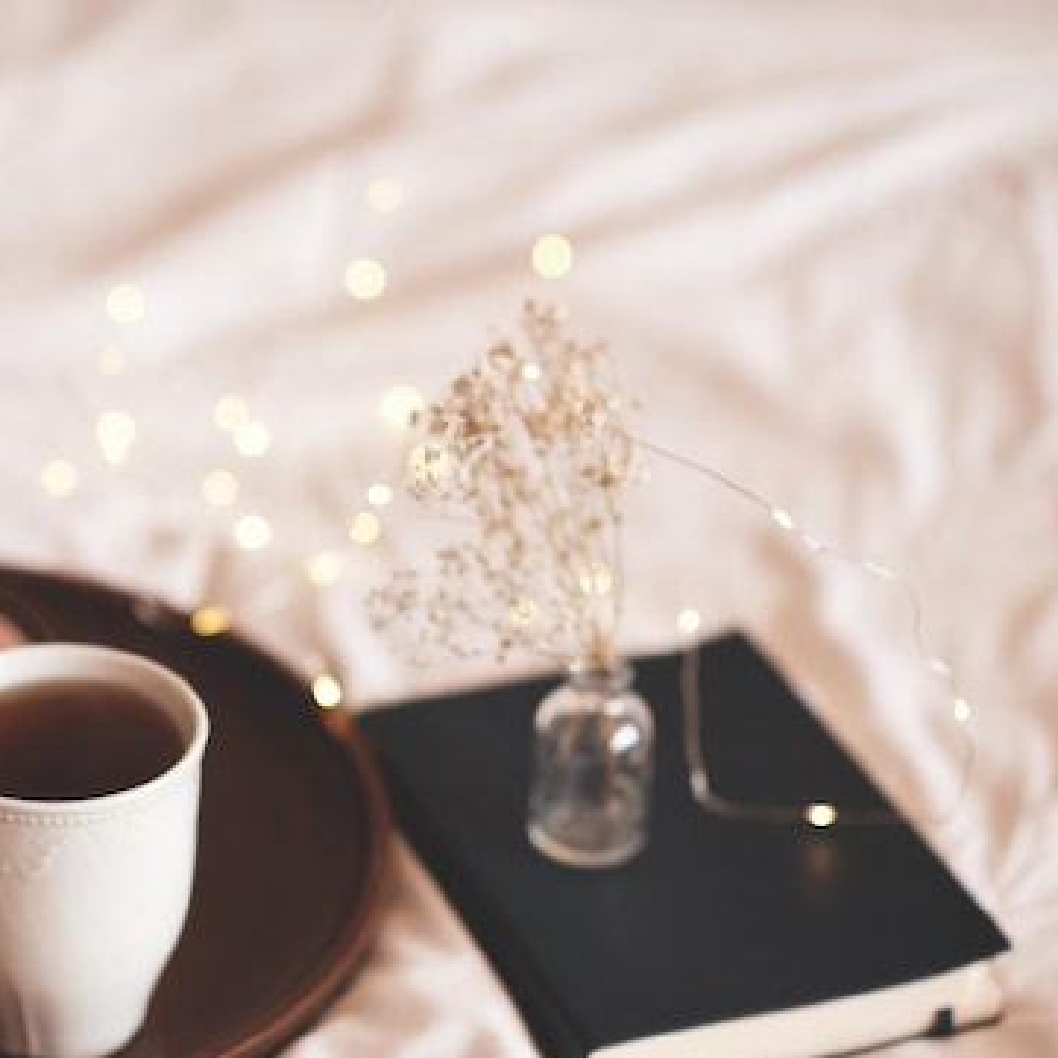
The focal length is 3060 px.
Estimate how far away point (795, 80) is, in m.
1.270
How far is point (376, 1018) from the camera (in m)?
0.891
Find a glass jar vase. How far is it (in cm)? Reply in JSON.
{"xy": [593, 769], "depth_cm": 93.9}
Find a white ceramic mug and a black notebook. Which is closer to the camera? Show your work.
White ceramic mug: at (36, 863), depth ~ 79.9 cm
Black notebook: at (693, 889), depth ~ 92.0 cm
Depths: 79.9 < 92.0
Closer: white ceramic mug
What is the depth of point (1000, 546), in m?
1.128
